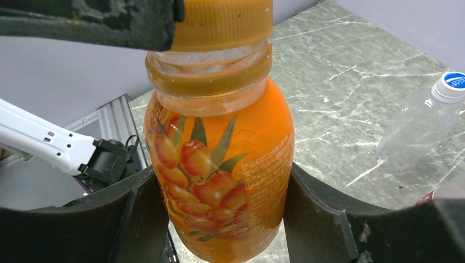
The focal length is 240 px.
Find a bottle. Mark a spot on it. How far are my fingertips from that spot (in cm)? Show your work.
Where the fingertips would meet: pixel (227, 160), depth ~ 14.9 cm
Bottle: pixel (423, 120), depth ~ 31.9 cm
Ahead = object depth - fingertip depth = 31.9 - 14.9 = 17.0 cm
Right of the fingertips ~ 25.9 cm
Down from the fingertips ~ -3.2 cm
Total distance = sqrt(ahead**2 + right**2 + down**2) = sqrt(17.0**2 + 25.9**2 + (-3.2)**2) = 31.1 cm
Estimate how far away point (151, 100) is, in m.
0.083
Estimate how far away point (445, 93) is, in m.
0.280
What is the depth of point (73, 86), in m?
0.617
